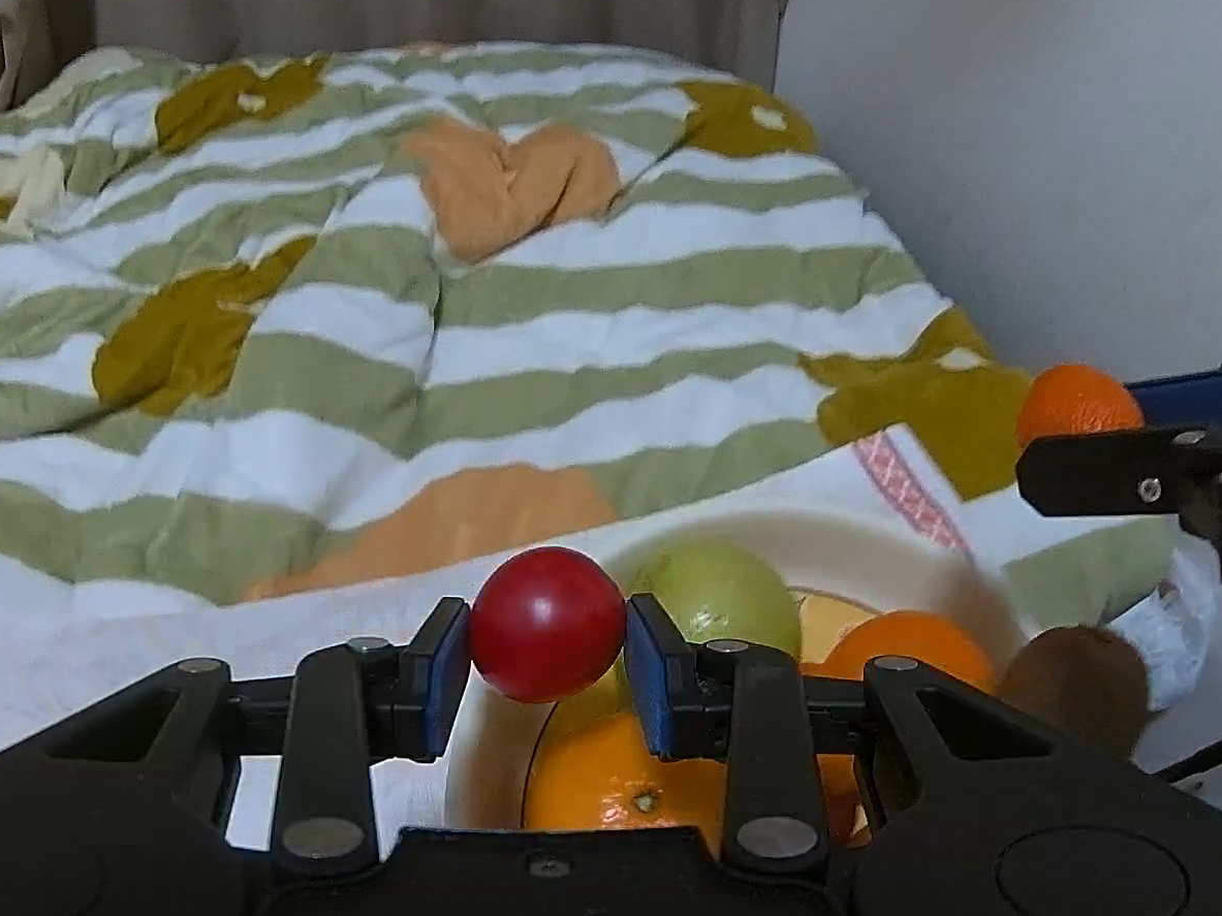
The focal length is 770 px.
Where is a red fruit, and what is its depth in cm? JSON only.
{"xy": [545, 624], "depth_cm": 14.2}
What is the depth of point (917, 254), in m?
0.921
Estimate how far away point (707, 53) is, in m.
1.229
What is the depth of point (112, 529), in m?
0.449
